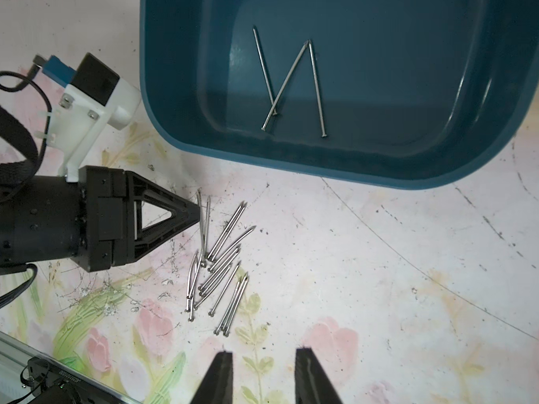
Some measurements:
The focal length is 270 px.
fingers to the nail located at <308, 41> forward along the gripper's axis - 0.190 metres.
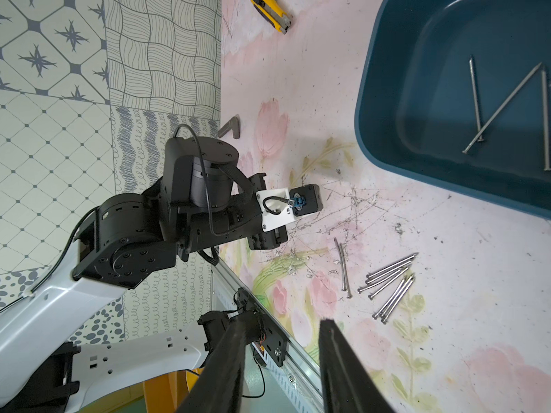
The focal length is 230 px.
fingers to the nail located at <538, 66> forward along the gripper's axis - 0.141 metres.
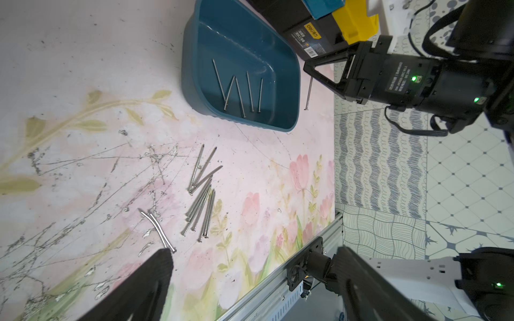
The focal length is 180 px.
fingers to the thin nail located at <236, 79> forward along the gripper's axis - 0.308 metres.
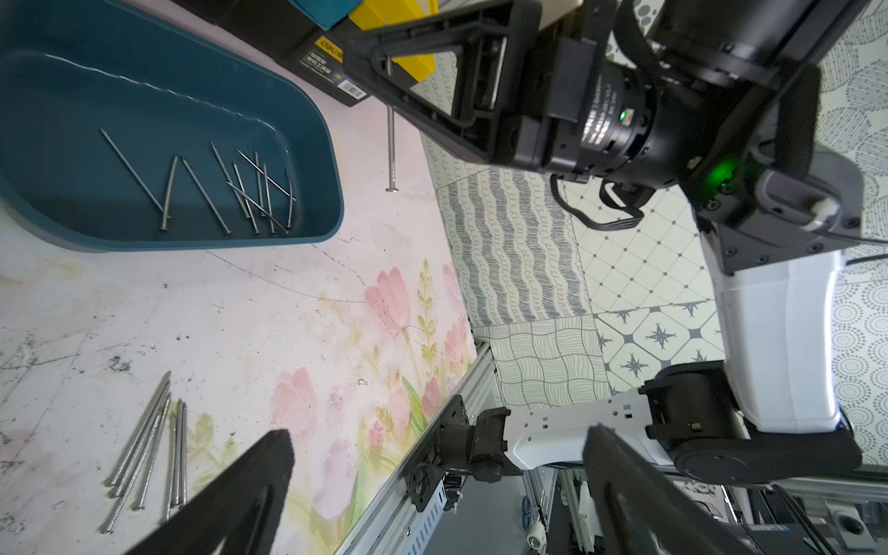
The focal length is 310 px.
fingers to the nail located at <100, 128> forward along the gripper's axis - 0.201 metres.
